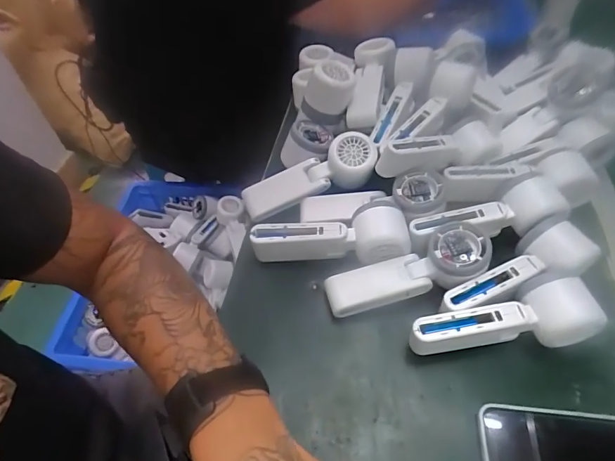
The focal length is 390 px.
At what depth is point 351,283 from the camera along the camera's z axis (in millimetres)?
404

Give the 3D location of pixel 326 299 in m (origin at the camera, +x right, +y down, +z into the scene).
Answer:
(0.020, 0.071, 0.410)

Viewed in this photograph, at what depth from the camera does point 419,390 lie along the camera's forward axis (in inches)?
14.06

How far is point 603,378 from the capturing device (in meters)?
0.350

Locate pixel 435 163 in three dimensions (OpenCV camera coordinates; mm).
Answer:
(147, -77, 451)

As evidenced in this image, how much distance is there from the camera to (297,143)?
0.484 metres

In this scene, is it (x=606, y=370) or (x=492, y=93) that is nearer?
(x=606, y=370)

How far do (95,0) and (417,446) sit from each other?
91.2cm

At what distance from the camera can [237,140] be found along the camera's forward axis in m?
0.846

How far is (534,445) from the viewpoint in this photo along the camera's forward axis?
317 millimetres

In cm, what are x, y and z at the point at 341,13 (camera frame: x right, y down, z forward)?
(5.2, -32.9, 59.7)

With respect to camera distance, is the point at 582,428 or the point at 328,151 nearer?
the point at 582,428

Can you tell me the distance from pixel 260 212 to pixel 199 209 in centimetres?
46.9

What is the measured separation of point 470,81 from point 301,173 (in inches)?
9.35

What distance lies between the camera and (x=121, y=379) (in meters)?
0.520

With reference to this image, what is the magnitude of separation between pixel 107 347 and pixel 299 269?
1.828 feet

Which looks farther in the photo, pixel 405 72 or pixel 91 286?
pixel 405 72

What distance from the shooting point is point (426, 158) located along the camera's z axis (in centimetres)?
44.2

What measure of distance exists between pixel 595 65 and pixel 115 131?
50.88 inches

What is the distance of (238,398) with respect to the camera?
256 mm

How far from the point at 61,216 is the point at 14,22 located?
120.8 cm

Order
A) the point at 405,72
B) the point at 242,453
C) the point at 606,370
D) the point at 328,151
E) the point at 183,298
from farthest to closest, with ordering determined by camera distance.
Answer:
the point at 405,72, the point at 328,151, the point at 606,370, the point at 183,298, the point at 242,453

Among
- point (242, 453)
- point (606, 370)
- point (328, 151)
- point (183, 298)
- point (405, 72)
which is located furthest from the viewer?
point (405, 72)
